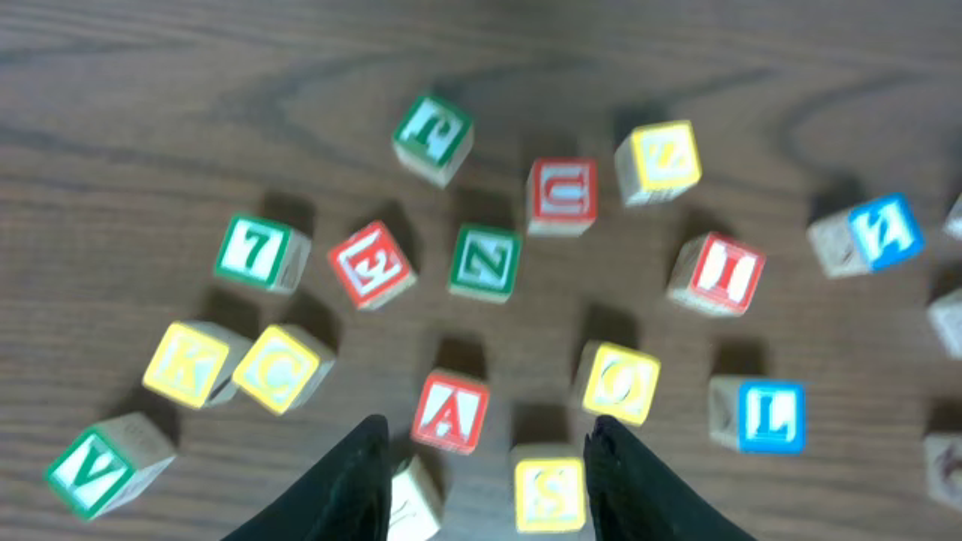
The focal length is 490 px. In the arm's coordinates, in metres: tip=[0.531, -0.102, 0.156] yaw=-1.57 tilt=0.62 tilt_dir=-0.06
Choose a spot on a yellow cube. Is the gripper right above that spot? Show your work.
Yellow cube: at (281, 370)
Where the gripper would land: (468, 390)
Offset right in the picture: about -0.084 m
Offset up in the picture: about 0.007 m
Picture right, in the arm's axes = (cos(yaw), sin(yaw)) = (cos(-1.57), sin(-1.57)) = (0.001, -1.000)
Picture up, in the arm's axes = (-sin(yaw), cos(yaw)) = (1.000, 0.001)
Move = offset right * picture right + offset up * picture up = -0.084 * (0.001, -1.000) + 0.007 * (1.000, 0.001) = (0.007, 0.084) m
Target = tip + move = (0.531, -0.102) + (0.007, 0.084) = (0.538, -0.018) m
Distance to move = sqrt(0.007^2 + 0.084^2) = 0.084 m
Lined up (within 0.02 m)? 0.084 >= 0.02, so no
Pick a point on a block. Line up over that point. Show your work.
Block: at (114, 459)
Where the gripper would land: (468, 390)
Offset right in the picture: about -0.155 m
Offset up in the picture: about -0.033 m
Picture right, in the arm's axes = (cos(yaw), sin(yaw)) = (cos(-1.57), sin(-1.57)) = (0.001, -1.000)
Picture up, in the arm's axes = (-sin(yaw), cos(yaw)) = (1.000, 0.001)
Move = offset right * picture right + offset up * picture up = -0.155 * (0.001, -1.000) + (-0.033) * (1.000, 0.001) = (-0.033, 0.155) m
Target = tip + move = (0.531, -0.102) + (-0.033, 0.155) = (0.498, 0.053) m
Distance to move = sqrt((-0.033)^2 + 0.155^2) = 0.158 m
Already lined up (within 0.02 m)? 0.158 >= 0.02, so no
